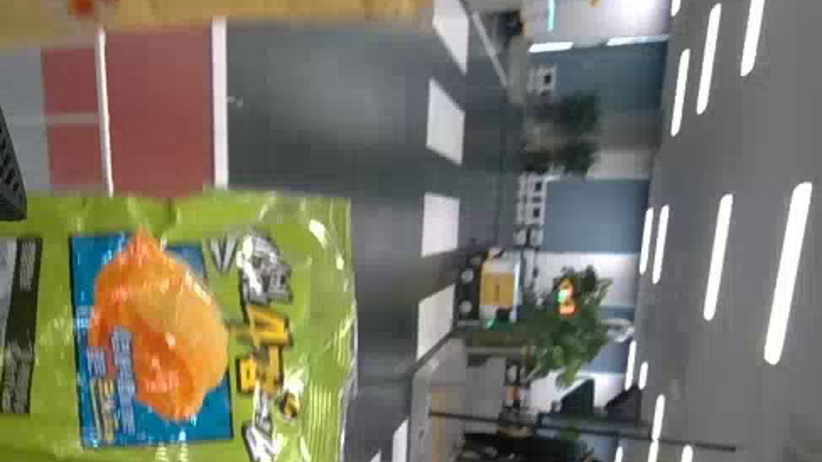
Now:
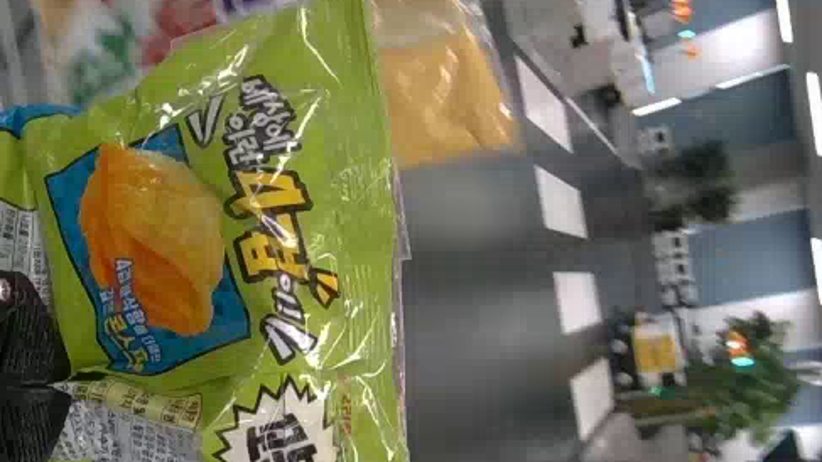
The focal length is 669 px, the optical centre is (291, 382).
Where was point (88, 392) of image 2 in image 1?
moved
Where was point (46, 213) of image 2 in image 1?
moved
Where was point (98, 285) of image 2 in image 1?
moved
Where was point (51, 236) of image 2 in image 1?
moved
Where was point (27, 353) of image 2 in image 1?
moved
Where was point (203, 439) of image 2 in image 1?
moved
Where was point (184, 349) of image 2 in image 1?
moved
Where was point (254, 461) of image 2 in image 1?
moved
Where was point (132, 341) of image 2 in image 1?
moved
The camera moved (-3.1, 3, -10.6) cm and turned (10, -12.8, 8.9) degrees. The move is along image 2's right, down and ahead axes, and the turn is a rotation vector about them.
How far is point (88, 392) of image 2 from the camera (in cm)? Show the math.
Match in image 1: it moved, so can't triangulate
Estimated depth ≈ 18.9 cm
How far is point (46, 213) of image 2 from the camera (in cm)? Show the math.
Match in image 1: it moved, so can't triangulate
Estimated depth ≈ 19.7 cm
